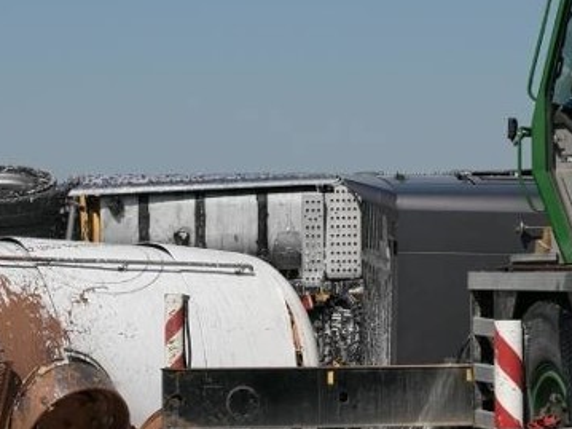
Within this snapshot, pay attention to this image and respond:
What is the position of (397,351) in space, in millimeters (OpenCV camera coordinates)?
(946, 1163, 17090)

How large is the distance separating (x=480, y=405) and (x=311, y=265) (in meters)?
8.99

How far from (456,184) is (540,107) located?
5.44m

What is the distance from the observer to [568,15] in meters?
12.5

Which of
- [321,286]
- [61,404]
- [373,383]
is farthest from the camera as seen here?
[321,286]

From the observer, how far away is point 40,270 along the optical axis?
17.5 meters

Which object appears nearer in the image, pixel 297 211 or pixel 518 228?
pixel 518 228

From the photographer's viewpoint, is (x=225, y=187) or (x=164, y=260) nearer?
(x=164, y=260)

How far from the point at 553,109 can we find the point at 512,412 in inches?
184

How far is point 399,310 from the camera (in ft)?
56.1

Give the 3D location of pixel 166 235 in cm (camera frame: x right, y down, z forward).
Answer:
(-141, 25, 2383)

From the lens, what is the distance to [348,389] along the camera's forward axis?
1275 centimetres

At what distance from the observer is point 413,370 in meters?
12.9

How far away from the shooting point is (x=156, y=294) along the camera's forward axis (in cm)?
1792

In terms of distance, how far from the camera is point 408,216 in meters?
17.0

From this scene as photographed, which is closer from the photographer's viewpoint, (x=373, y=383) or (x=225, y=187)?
(x=373, y=383)

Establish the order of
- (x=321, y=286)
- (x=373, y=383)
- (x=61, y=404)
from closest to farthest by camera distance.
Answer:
(x=373, y=383) < (x=61, y=404) < (x=321, y=286)

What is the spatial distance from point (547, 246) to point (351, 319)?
23.1 ft

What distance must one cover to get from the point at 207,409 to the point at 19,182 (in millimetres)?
12785

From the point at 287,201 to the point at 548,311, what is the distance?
1081 cm

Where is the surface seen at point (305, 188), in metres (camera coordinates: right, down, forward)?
(0.22, -0.29, 22.98)

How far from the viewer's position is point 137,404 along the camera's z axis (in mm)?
17368

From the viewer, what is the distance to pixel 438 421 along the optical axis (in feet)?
42.4
